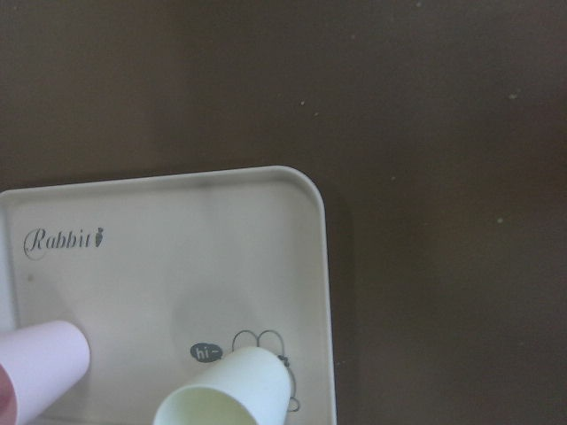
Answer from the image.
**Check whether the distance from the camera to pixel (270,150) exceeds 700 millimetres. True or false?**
false

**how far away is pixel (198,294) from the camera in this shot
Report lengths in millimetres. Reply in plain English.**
Roughly 323 millimetres.

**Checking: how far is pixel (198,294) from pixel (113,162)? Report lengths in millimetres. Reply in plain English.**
Estimated: 128 millimetres.

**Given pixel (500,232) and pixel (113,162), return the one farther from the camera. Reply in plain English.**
Pixel (113,162) is more distant.

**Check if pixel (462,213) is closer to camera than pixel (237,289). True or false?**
true

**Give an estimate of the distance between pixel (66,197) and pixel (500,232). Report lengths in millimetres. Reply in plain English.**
About 337 millimetres, straight-line.

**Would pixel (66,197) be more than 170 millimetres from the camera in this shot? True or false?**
true

